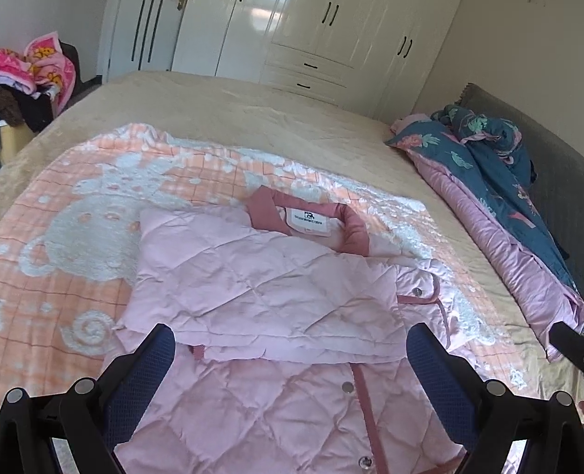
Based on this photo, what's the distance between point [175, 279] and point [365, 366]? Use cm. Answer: Approximately 26.1 cm.
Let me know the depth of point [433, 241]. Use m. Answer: Approximately 0.704 m.
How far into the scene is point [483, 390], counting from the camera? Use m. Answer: Approximately 0.060 m.
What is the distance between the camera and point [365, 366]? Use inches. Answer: Approximately 13.3 in.
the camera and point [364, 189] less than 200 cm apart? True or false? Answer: True.
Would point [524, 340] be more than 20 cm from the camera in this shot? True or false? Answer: True.
